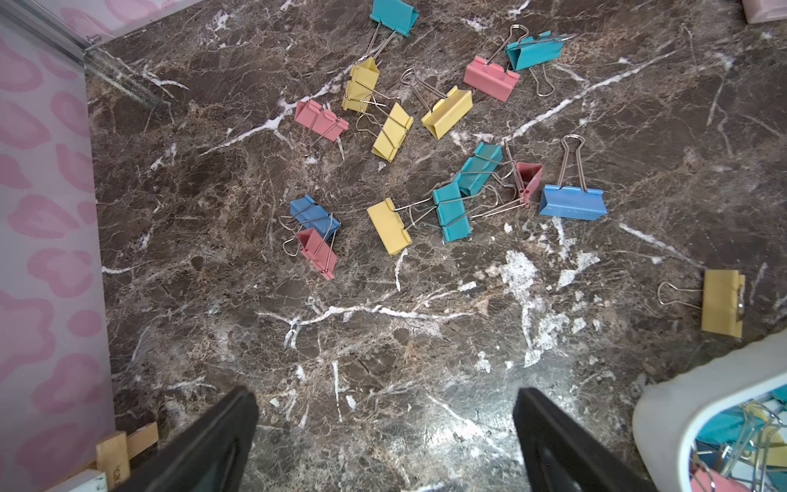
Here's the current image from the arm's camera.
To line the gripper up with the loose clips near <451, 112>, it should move 70 millimetres right and 74 millimetres up.
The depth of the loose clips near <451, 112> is 286 millimetres.
